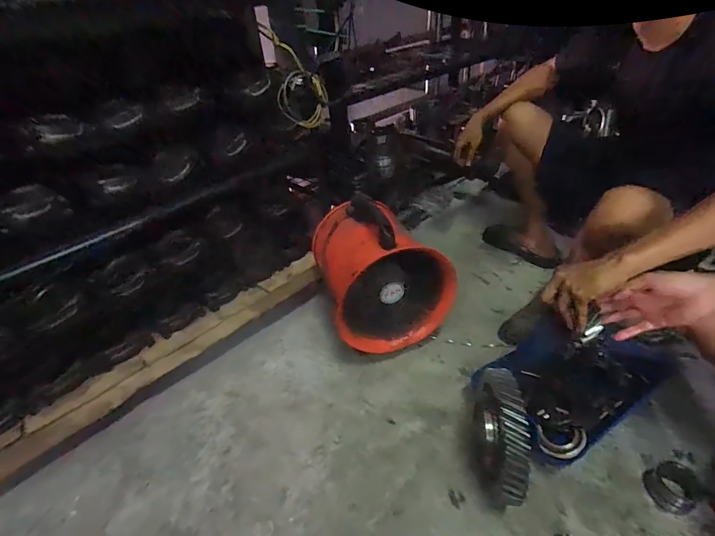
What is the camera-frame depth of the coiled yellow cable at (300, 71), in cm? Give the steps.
Edges: (271, 29), (297, 126)
True span across the line of sight ≈ 25.5 cm
Apparent span = √((297 - 271)² + (126 - 29)²) = 100 px
Focal length ≈ 380 px
Depth = focal length × true span / apparent span = 380 × 25.5 / 100 = 96.9 cm
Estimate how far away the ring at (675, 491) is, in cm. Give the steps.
Edges: (643, 486), (701, 486)
True span across the line of sight ≈ 10.6 cm
Apparent span = 701 - 643 = 58 px
Depth = focal length × true span / apparent span = 380 × 10.6 / 58 = 69.4 cm
